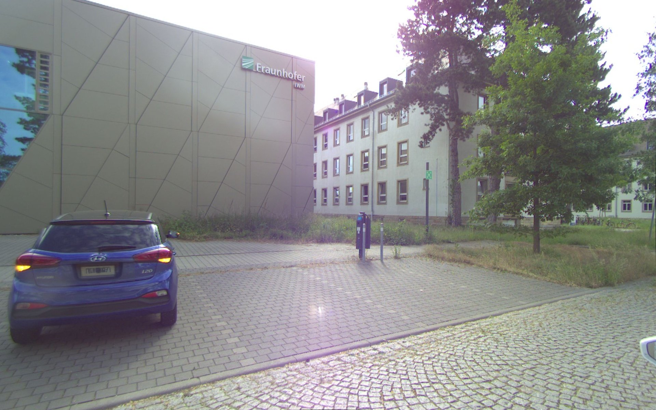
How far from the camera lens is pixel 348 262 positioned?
9343mm

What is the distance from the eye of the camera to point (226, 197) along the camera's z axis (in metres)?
17.9

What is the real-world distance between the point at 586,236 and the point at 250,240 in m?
14.1

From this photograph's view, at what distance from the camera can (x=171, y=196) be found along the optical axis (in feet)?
54.5

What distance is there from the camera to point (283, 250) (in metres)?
11.3

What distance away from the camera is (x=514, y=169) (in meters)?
11.0

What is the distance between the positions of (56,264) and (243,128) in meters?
15.6

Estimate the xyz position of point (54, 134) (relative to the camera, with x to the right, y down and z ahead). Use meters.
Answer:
(-11.72, -2.97, 14.31)

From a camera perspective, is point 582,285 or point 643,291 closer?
point 643,291

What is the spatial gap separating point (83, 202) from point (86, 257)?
45.1ft

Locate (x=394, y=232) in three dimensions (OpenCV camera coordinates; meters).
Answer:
(2.83, 1.05, 14.89)

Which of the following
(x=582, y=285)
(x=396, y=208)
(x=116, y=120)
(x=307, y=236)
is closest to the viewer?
(x=582, y=285)

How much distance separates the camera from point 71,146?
14607 mm

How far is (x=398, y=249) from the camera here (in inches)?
449

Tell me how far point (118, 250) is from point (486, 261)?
8948 millimetres

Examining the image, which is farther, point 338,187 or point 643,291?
point 338,187

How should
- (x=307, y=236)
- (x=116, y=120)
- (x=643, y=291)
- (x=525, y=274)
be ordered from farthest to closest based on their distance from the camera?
1. (x=116, y=120)
2. (x=307, y=236)
3. (x=525, y=274)
4. (x=643, y=291)

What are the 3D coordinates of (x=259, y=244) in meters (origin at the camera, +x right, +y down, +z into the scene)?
(-2.62, 1.30, 12.43)

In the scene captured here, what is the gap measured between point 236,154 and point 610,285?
1616 cm

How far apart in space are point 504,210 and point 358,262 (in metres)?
6.97

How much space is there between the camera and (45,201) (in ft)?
46.5

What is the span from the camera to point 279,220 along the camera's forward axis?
1580 cm
